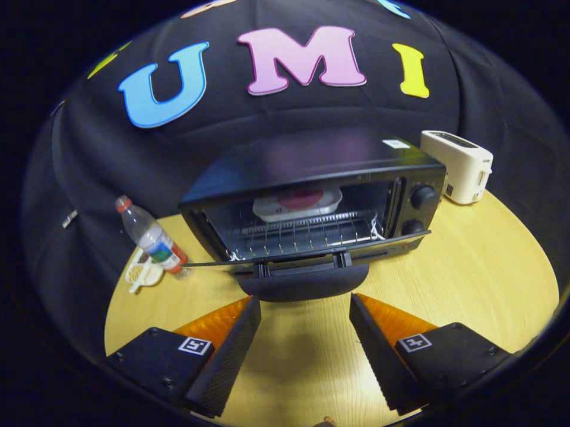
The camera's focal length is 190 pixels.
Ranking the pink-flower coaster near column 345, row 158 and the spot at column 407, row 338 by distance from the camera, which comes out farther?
can't see any pink-flower coaster
What is the distance between the spot at column 452, row 235 and the toaster oven near column 313, row 201, measured point to point? (in centimeters)
29.2 cm
